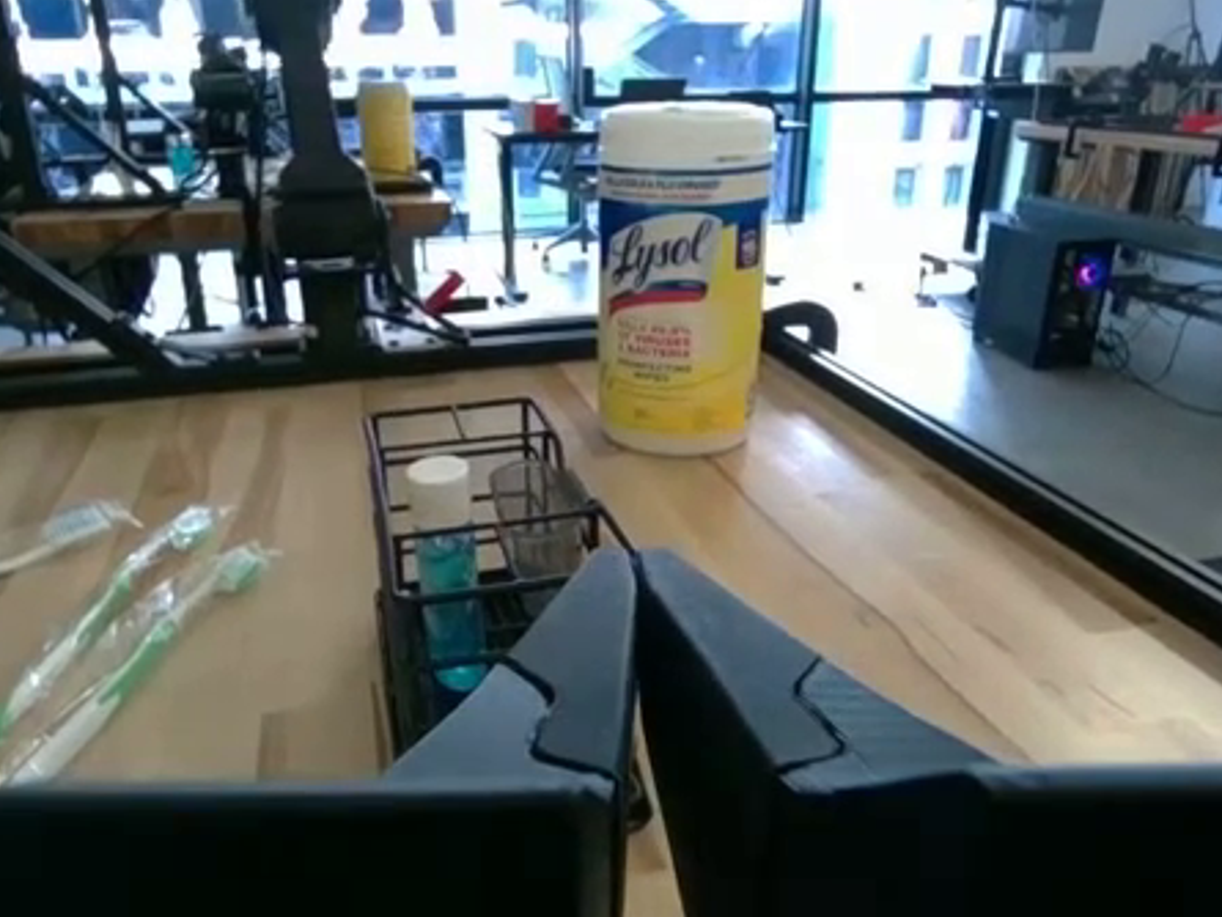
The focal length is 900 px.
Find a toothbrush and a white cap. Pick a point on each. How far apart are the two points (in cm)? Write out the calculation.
Toothbrush: at (243, 564), depth: about 45.4 cm
White cap: at (437, 476), depth: about 32.8 cm
Difference across the image: about 12.7 cm
Depth difference = 45.4 - 32.8 = 12.6 cm
Straight-line distance = sqrt(difference across the image^2 + depth difference^2) = sqrt(12.7^2 + 12.6^2) = 17.9 cm
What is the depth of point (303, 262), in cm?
69.3
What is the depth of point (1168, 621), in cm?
40.9
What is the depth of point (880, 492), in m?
0.531
